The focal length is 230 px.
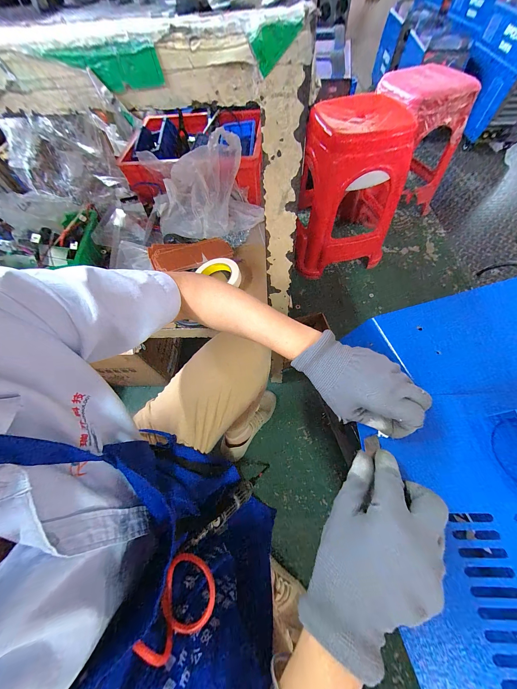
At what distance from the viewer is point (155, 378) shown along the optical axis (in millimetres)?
771

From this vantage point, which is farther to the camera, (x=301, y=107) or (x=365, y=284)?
(x=365, y=284)

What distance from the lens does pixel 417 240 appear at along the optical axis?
110.0 cm

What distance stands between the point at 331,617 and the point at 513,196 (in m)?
1.909

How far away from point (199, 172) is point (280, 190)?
44.8 cm

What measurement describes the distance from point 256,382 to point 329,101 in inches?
37.56

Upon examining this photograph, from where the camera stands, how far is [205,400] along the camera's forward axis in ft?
1.397

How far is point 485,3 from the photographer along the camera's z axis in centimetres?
140.2

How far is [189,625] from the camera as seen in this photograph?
327 mm

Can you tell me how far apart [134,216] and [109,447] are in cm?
68.2

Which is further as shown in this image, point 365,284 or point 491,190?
point 491,190

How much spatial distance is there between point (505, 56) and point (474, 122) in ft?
0.773

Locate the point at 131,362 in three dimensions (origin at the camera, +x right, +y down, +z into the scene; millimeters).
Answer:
(-358, 52, 656)

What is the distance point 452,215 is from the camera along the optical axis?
3.843 feet

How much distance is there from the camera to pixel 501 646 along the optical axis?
18.9cm

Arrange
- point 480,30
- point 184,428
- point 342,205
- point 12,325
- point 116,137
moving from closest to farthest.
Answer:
point 12,325 → point 184,428 → point 116,137 → point 342,205 → point 480,30

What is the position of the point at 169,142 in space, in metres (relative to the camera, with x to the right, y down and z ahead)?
(-0.291, -0.657, 0.758)

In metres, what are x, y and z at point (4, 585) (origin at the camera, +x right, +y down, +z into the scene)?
(-0.157, 0.149, 0.145)

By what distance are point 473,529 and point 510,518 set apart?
0.124 ft

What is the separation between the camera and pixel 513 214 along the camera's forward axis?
44.96 inches

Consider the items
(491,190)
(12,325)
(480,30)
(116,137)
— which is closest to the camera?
(12,325)

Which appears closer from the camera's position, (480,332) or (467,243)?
(480,332)

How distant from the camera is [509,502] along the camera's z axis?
0.231m
